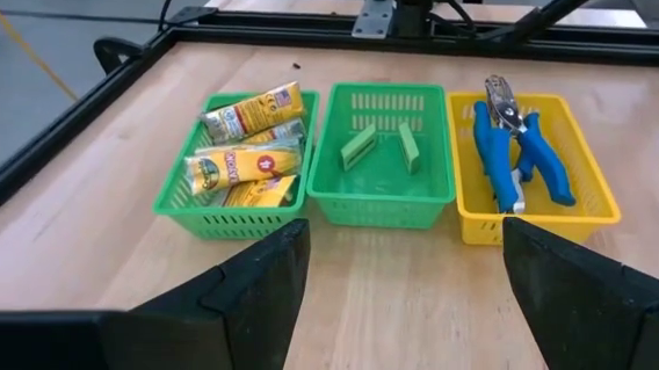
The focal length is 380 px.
**What is the depth gap between the gripper fingertips and the yellow bin at 576,220, along the approach direction only?
Options: 83 mm | 138 mm**
138 mm

**What is the depth gap between the gripper fingertips and the green bin at 403,203, along the approach direction only?
Options: 162 mm | 76 mm**
162 mm

**What is the depth gap between the gripper fingertips and the eraser at 361,144, along the approach direction only?
Options: 128 mm | 184 mm | 382 mm | 265 mm**
265 mm

**Tell me if the tool tip is pointed at the eraser at 361,144 with no more than 40 mm of miss.
Options: Yes | No**
No

**How far laterally do the gripper fingers have to travel to be aligned with the yellow bin at 576,220?
Options: left by 136 mm | right by 136 mm**
right by 136 mm

